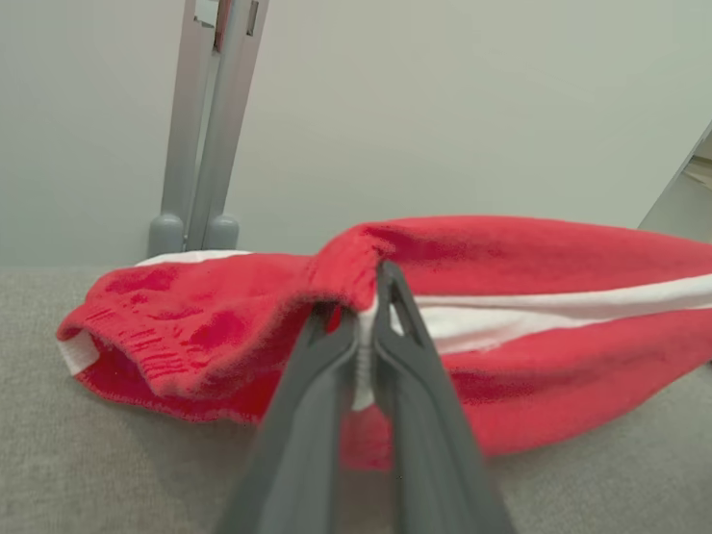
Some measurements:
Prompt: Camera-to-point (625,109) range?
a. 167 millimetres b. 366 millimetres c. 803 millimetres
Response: c

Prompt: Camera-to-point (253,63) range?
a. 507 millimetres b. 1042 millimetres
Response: a

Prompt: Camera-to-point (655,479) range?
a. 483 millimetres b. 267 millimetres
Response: b

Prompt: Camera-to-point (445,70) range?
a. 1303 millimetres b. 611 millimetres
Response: b

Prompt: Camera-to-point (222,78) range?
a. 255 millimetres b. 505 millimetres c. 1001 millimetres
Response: b

